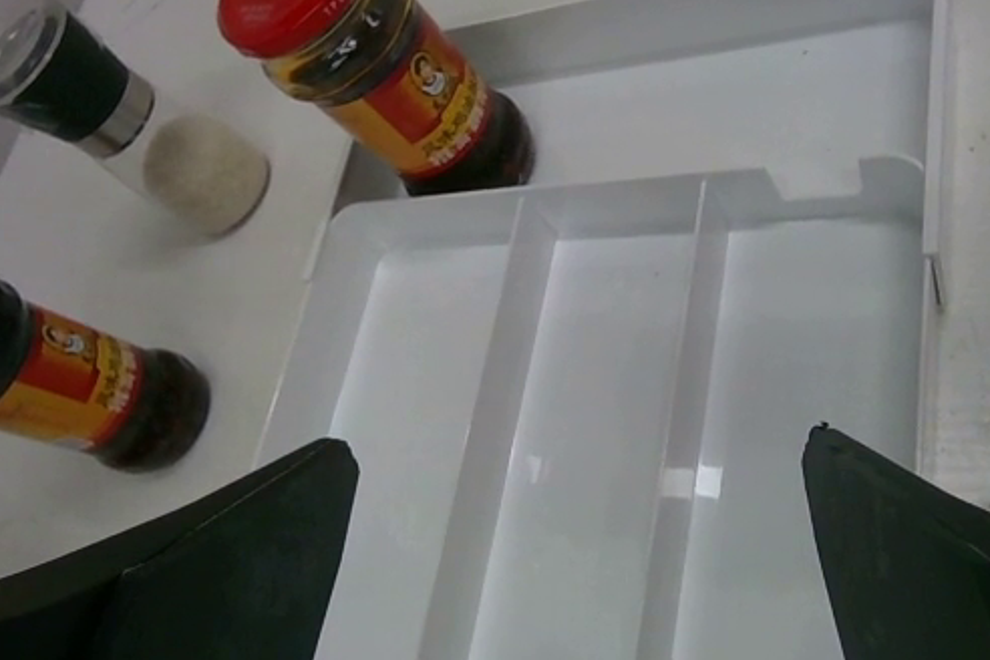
Question: how far is the hand from the dark bottle at pixel (43, 377) at the finger tips
Use m. Leave out the unit.
Answer: 0.306

Question: Please estimate how far the tray at pixel (574, 373) lies ahead of the gripper tips along its pointing axis. Use m. Leave out the unit.
Answer: 0.122

Question: Which side of the fingers is the tray at pixel (574, 373) on, and how far over in m? Leave out the unit. Count right as positive.
Answer: -0.006

